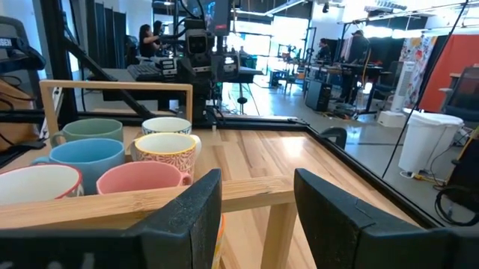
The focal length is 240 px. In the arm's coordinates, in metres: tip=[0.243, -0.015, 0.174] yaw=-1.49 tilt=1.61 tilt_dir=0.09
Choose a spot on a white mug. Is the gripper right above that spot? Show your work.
White mug: pixel (162, 124)
Going straight down, the gripper lands: below the image
Gap right in the image ≈ -0.146 m
Gap up in the image ≈ 0.333 m
Image right, in the arm's axes = (cos(yaw), sin(yaw)) = (cos(-1.49), sin(-1.49)) = (0.081, -0.997)
Image up, in the arm's axes = (-sin(yaw), cos(yaw)) = (0.997, 0.081)
Move = gap right × image right + gap up × image up = -0.146 × (0.081, -0.997) + 0.333 × (0.997, 0.081) = (0.320, 0.173) m
Goal = tip + move = (0.243, -0.015) + (0.320, 0.173) = (0.563, 0.158) m
Distance to move = √(0.320² + 0.173²) = 0.364 m
Lined up (within 0.02 m)? 0.364 ≥ 0.02, so no
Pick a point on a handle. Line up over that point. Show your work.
Handle: pixel (58, 134)
Going straight down, the gripper lands: below the image
Gap right in the image ≈ -0.301 m
Gap up in the image ≈ 0.280 m
Image right, in the arm's axes = (cos(yaw), sin(yaw)) = (cos(-1.49), sin(-1.49)) = (0.081, -0.997)
Image up, in the arm's axes = (-sin(yaw), cos(yaw)) = (0.997, 0.081)
Move = gap right × image right + gap up × image up = -0.301 × (0.081, -0.997) + 0.280 × (0.997, 0.081) = (0.255, 0.323) m
Goal = tip + move = (0.243, -0.015) + (0.255, 0.323) = (0.498, 0.308) m
Distance to move = √(0.255² + 0.323²) = 0.412 m
Lined up before moving (within 0.02 m)? 0.412 ≥ 0.02, so no
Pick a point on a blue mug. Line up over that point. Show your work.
Blue mug: pixel (93, 154)
Going straight down, the gripper lands: below the image
Gap right in the image ≈ -0.220 m
Gap up in the image ≈ 0.237 m
Image right, in the arm's axes = (cos(yaw), sin(yaw)) = (cos(-1.49), sin(-1.49)) = (0.081, -0.997)
Image up, in the arm's axes = (-sin(yaw), cos(yaw)) = (0.997, 0.081)
Move = gap right × image right + gap up × image up = -0.220 × (0.081, -0.997) + 0.237 × (0.997, 0.081) = (0.218, 0.239) m
Goal = tip + move = (0.243, -0.015) + (0.218, 0.239) = (0.461, 0.224) m
Distance to move = √(0.218² + 0.239²) = 0.323 m
Lined up before moving (within 0.02 m)? 0.323 ≥ 0.02, so no
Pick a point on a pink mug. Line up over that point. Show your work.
Pink mug: pixel (138, 175)
Going straight down, the gripper lands: below the image
Gap right in the image ≈ -0.131 m
Gap up in the image ≈ 0.183 m
Image right, in the arm's axes = (cos(yaw), sin(yaw)) = (cos(-1.49), sin(-1.49)) = (0.081, -0.997)
Image up, in the arm's axes = (-sin(yaw), cos(yaw)) = (0.997, 0.081)
Move = gap right × image right + gap up × image up = -0.131 × (0.081, -0.997) + 0.183 × (0.997, 0.081) = (0.172, 0.145) m
Goal = tip + move = (0.243, -0.015) + (0.172, 0.145) = (0.415, 0.130) m
Distance to move = √(0.172² + 0.145²) = 0.225 m
Lined up before moving (within 0.02 m)? 0.225 ≥ 0.02, so no
